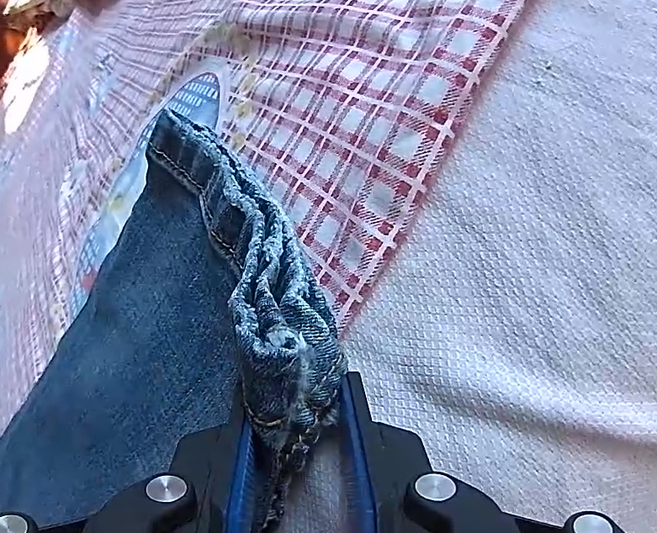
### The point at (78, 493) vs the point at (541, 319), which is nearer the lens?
point at (541, 319)

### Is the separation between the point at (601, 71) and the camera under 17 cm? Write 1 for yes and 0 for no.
1

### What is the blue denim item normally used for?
Wearing as clothing

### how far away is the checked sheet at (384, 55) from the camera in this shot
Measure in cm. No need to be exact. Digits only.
15

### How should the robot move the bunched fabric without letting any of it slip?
Keep a firm grip on all the gathered layers and lift slowly.

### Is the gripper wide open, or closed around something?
Closed around something

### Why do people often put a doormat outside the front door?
To wipe dirt off shoes

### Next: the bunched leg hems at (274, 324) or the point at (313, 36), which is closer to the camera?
bunched leg hems at (274, 324)

